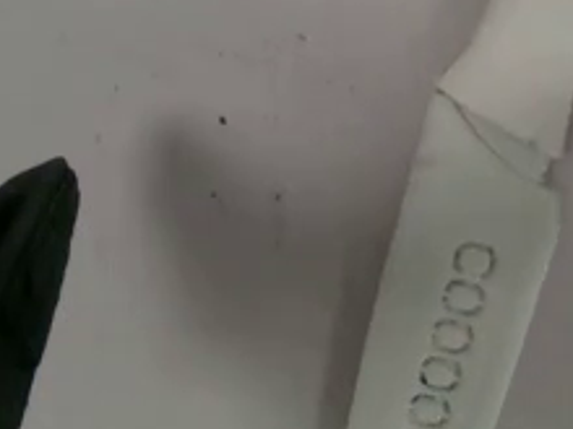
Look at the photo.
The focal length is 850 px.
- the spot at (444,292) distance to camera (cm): 13.9
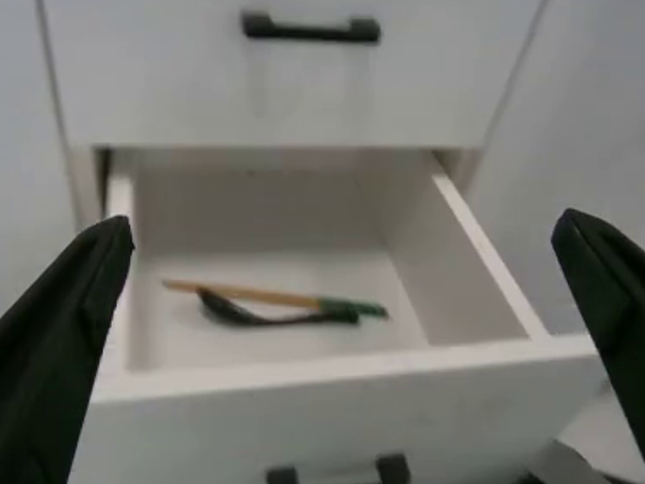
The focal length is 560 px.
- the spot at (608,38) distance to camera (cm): 50.5
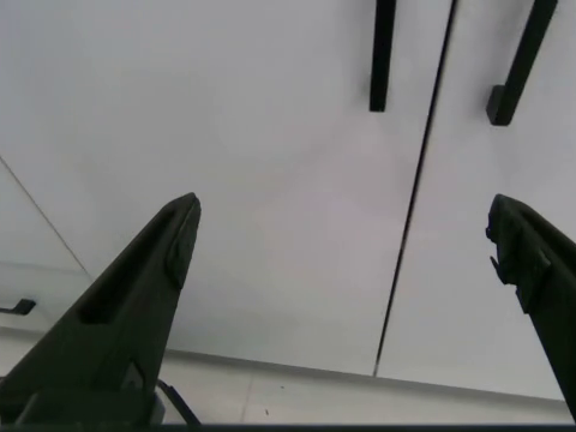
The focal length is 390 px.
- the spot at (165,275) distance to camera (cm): 9.5
